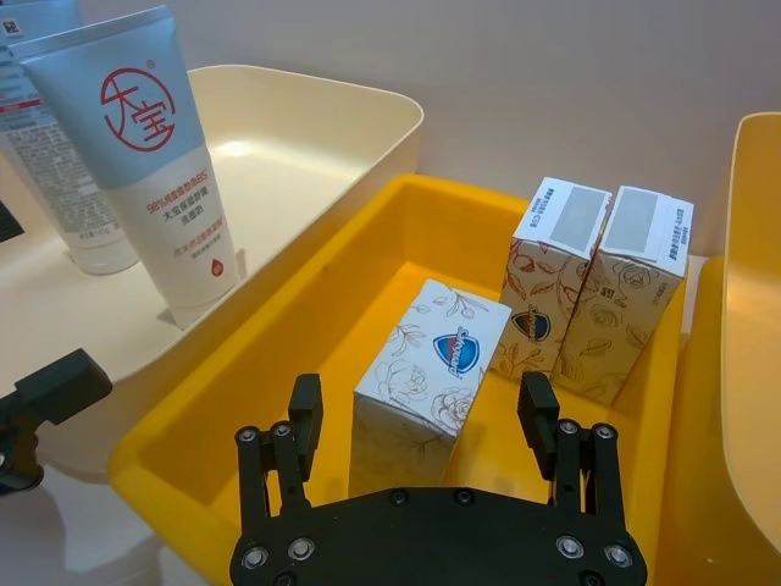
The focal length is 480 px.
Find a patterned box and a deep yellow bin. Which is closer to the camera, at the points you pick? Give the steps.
Patterned box: at (416, 393), depth ≈ 15.1 cm
Deep yellow bin: at (326, 322), depth ≈ 27.2 cm
Depths: 15.1 < 27.2
Closer to the camera: patterned box
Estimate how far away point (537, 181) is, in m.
0.403
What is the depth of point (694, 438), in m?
0.146
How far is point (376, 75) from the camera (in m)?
0.414
